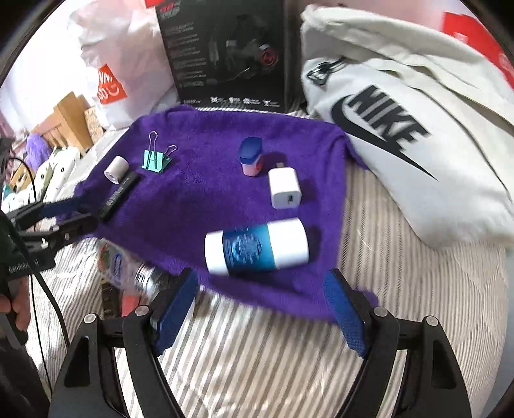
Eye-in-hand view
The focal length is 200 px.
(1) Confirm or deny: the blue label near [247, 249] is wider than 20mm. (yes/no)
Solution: yes
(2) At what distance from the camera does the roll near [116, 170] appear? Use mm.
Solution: 218mm
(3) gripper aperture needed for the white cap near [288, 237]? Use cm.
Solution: 2.6cm
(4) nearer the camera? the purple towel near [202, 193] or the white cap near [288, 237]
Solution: the white cap
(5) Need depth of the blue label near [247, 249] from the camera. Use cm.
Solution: 13.8cm
